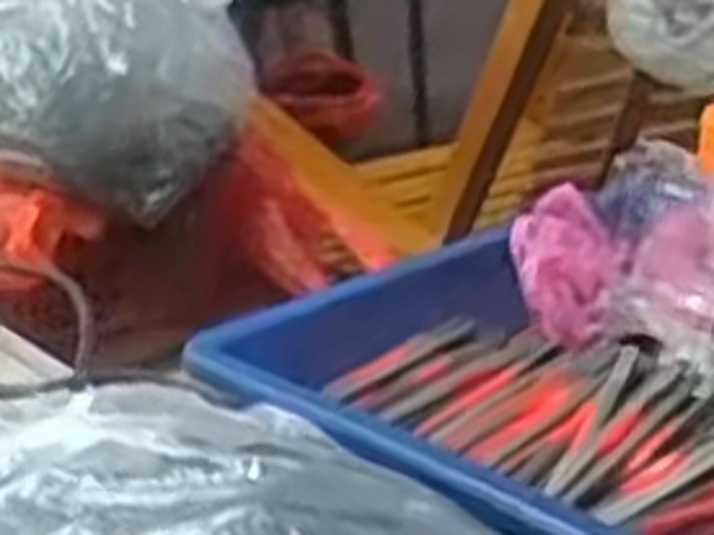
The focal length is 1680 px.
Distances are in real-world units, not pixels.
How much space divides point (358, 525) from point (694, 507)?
125 millimetres

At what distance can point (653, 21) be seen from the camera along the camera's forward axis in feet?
3.053

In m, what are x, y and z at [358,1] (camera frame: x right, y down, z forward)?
(0.002, -0.435, 2.748)

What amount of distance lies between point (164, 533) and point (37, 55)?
540 mm

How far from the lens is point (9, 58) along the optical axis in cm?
100.8

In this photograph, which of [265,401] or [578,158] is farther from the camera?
[578,158]

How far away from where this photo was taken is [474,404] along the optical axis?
0.683 meters

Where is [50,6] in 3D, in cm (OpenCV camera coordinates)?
(-18.9, -16.2, 102.1)

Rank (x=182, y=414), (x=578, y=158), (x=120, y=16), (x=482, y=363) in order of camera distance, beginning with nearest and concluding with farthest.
(x=182, y=414) < (x=482, y=363) < (x=120, y=16) < (x=578, y=158)

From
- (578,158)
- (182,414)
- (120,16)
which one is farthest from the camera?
(578,158)

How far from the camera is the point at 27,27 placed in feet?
3.319

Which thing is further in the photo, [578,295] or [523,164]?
[523,164]

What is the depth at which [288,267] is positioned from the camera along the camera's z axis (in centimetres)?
115.9

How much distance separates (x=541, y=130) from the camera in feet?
4.507

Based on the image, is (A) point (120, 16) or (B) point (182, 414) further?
(A) point (120, 16)

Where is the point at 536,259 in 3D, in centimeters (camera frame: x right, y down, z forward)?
(7.9, -0.4, 76.2)

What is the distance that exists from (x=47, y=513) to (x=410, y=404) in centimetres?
19.2

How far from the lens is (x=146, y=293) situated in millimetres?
1186

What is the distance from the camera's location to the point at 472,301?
750 millimetres

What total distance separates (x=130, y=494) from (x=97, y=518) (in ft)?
0.046

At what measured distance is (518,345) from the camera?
2.372ft

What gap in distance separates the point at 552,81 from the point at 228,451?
2.619 ft

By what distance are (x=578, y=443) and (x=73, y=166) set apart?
491mm
